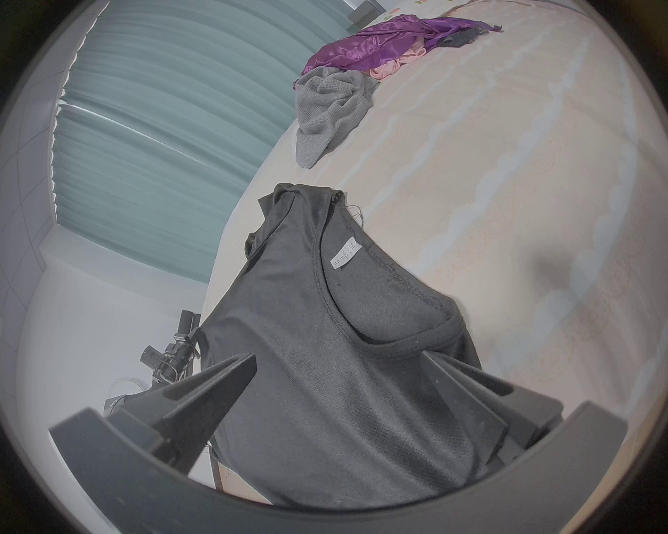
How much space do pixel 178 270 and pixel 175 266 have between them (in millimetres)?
88

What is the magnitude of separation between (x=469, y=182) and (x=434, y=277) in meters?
0.074

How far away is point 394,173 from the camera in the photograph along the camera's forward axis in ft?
0.523

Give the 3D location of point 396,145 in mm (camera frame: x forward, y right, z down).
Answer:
(169, 68, -132)

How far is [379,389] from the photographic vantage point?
0.330 ft

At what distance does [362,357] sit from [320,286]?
0.080m

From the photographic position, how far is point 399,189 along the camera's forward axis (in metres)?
0.149

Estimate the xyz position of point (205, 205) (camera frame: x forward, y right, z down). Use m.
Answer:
(1.494, -1.268, -0.596)

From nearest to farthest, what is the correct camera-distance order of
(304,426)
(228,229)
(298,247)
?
(304,426) < (298,247) < (228,229)

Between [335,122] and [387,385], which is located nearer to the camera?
[387,385]

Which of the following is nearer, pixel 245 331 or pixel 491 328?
pixel 491 328

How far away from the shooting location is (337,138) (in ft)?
0.869

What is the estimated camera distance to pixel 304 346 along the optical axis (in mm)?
165

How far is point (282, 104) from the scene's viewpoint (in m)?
1.053

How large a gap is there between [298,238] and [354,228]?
102 millimetres

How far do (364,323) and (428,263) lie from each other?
0.062m

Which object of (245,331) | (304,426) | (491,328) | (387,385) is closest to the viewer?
(491,328)

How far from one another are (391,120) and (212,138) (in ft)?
5.236

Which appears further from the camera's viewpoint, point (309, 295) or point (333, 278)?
point (309, 295)

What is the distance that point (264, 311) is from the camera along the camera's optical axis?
0.825 ft

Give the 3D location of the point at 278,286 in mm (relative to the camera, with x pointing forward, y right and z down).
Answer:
(244, -76, 28)

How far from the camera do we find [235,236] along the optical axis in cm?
68.4

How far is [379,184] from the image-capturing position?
0.169 meters
